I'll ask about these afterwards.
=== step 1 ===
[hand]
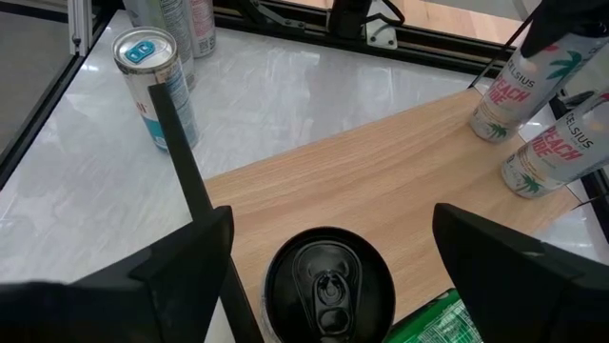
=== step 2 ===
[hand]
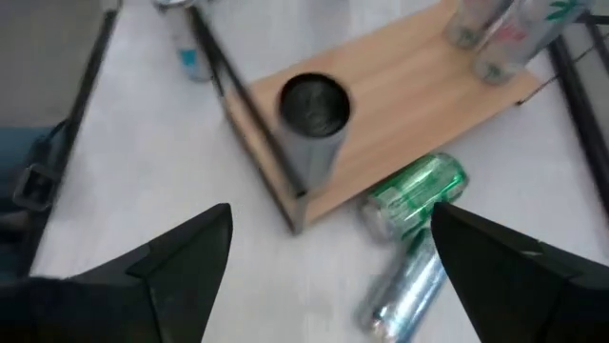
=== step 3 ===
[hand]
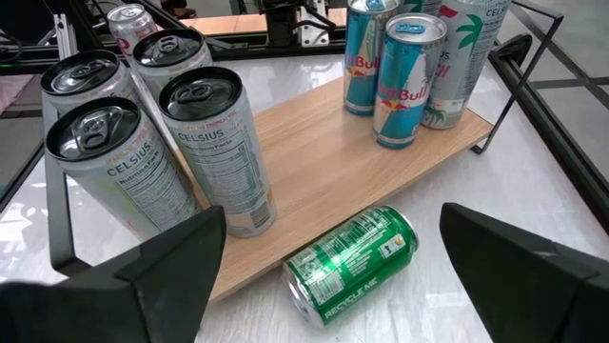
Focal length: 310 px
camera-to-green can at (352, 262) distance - 10.2 in
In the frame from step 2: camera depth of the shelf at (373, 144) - 15.3 in
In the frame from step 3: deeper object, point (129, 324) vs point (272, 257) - point (272, 257)
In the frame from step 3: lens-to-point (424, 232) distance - 13.4 in
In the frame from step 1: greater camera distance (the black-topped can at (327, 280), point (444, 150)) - point (444, 150)
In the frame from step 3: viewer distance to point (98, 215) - 15.2 in
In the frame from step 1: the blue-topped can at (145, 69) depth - 9.9 in
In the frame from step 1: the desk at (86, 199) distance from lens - 12.9 in
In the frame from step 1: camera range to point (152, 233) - 12.7 in
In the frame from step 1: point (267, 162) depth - 12.9 in
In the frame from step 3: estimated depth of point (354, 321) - 11.4 in
